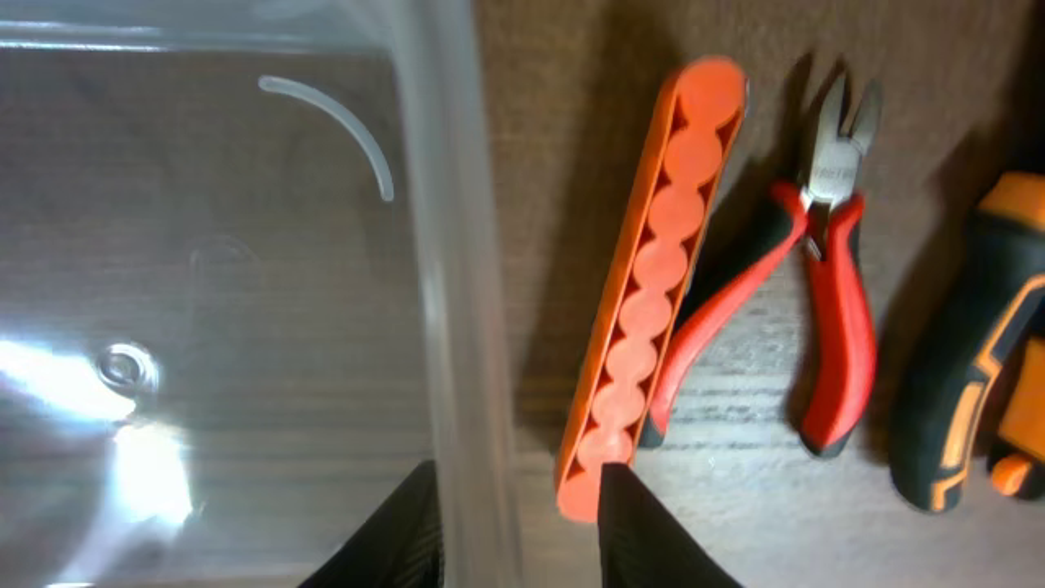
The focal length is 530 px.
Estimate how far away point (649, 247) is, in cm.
12.0
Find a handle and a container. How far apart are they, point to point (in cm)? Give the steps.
Handle: at (720, 293), depth ≈ 13.8 cm
Container: at (252, 329), depth ≈ 14.5 cm
Difference across the image ≈ 12.6 cm
Depth difference = 14.5 − 13.8 = 0.7 cm
Distance = √(difference across the image² + depth difference²) = √(12.6² + 0.7²) = 12.6 cm
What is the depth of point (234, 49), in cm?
12.0
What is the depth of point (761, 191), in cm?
14.0
